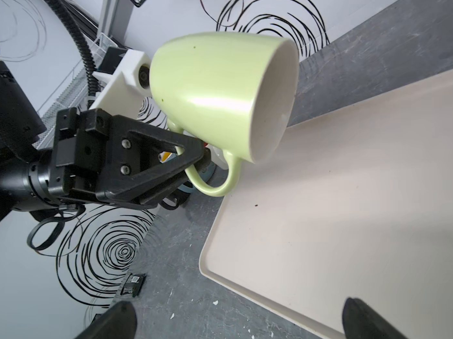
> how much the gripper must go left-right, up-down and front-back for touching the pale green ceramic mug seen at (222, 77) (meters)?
left: 0.011; up: 0.084; forward: 0.089
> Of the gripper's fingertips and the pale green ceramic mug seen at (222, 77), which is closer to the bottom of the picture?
the gripper's fingertips
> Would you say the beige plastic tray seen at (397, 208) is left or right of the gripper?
right
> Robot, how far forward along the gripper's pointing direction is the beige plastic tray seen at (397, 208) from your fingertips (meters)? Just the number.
0.116
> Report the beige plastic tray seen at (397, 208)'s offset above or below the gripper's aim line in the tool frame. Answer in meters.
down: 0.022
